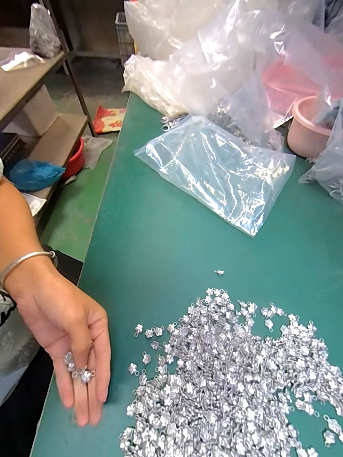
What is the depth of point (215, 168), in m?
0.39
